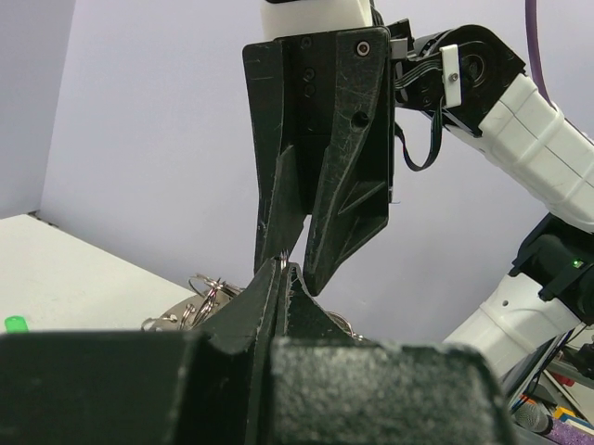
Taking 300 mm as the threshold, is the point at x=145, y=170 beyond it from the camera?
Yes.
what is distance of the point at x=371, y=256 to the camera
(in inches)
27.5 in.
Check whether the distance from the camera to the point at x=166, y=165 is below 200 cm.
Yes.
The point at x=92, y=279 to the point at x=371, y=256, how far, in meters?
0.510 m.
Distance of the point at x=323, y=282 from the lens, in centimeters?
16.4 cm.
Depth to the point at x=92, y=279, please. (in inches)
25.2 in.
